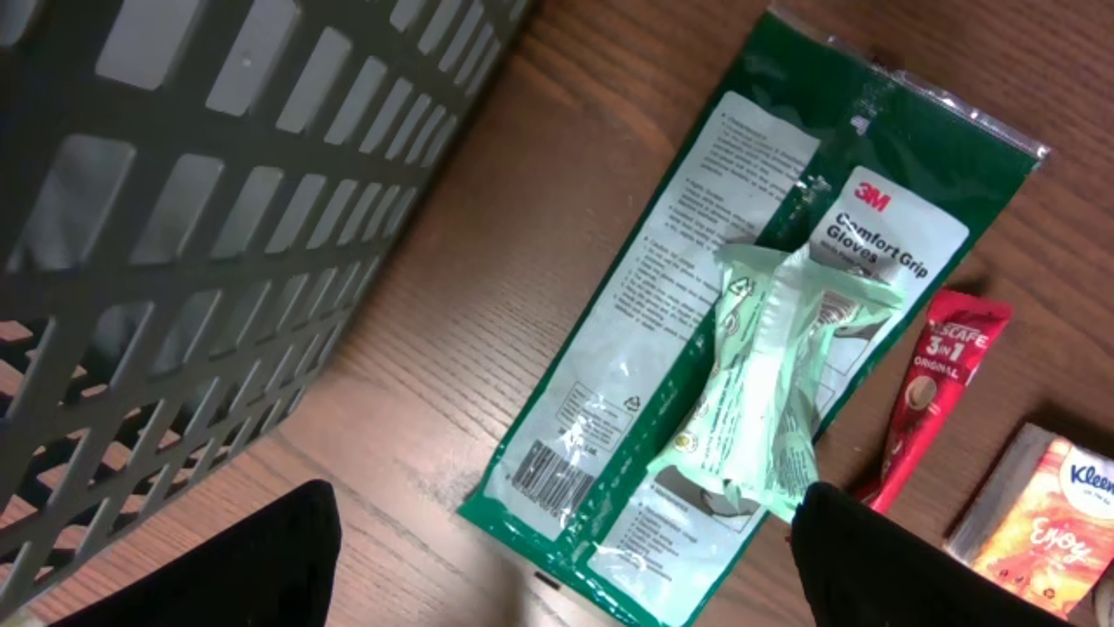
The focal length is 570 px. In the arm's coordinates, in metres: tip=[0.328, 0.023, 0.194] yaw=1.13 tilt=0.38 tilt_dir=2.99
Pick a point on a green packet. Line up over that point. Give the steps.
Green packet: pixel (740, 451)
Going straight down, the gripper lands at: (600, 347)
Error right in the picture ≈ 0.063 m
Error up in the picture ≈ -0.039 m
Picture right, in the arm's axes = (cos(yaw), sin(yaw)) = (cos(1.13), sin(1.13)) = (0.427, 0.904)
Picture up, in the arm's axes = (-sin(yaw), cos(yaw)) = (-0.904, 0.427)
Move = error right · picture right + error up · picture up = 0.063 · (0.427, 0.904) + (-0.039) · (-0.904, 0.427) = (0.062, 0.040) m
Goal = tip + move = (0.328, 0.023) + (0.062, 0.040) = (0.390, 0.063) m
Length of the move = √(0.062² + 0.040²) = 0.074 m
Already lined up (within 0.02 m)? 0.074 ≥ 0.02, so no
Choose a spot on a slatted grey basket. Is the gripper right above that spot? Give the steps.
Slatted grey basket: pixel (230, 128)
Going straight down, the gripper lands at: (600, 347)
Error right in the picture ≈ -0.070 m
Error up in the picture ≈ 0.069 m
Picture right, in the arm's axes = (cos(yaw), sin(yaw)) = (cos(1.13), sin(1.13)) = (0.427, 0.904)
Picture up, in the arm's axes = (-sin(yaw), cos(yaw)) = (-0.904, 0.427)
Move = error right · picture right + error up · picture up = -0.070 · (0.427, 0.904) + 0.069 · (-0.904, 0.427) = (-0.092, -0.034) m
Goal = tip + move = (0.328, 0.023) + (-0.092, -0.034) = (0.236, -0.011) m
Length of the move = √((-0.092)² + (-0.034)²) = 0.098 m
Lined up (within 0.02 m)? 0.098 ≥ 0.02, so no
